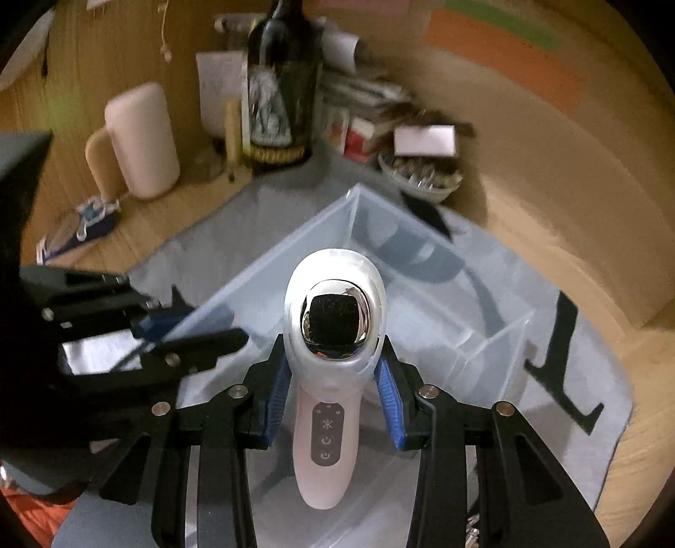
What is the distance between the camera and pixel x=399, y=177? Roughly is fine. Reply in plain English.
The distance from the camera to pixel x=399, y=177 is 274 mm.
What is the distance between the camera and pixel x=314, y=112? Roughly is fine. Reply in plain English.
The distance from the camera to pixel x=314, y=112 is 247 mm.
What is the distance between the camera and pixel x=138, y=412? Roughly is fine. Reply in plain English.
The distance from the camera to pixel x=138, y=412 is 68 mm.
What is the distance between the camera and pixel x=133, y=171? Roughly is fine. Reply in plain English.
The distance from the camera to pixel x=133, y=171 is 238 mm.
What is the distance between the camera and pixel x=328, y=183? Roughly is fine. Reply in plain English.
The distance from the camera to pixel x=328, y=183 is 298 mm.
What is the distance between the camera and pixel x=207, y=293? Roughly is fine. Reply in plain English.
The distance from the camera to pixel x=207, y=293 is 208 mm.
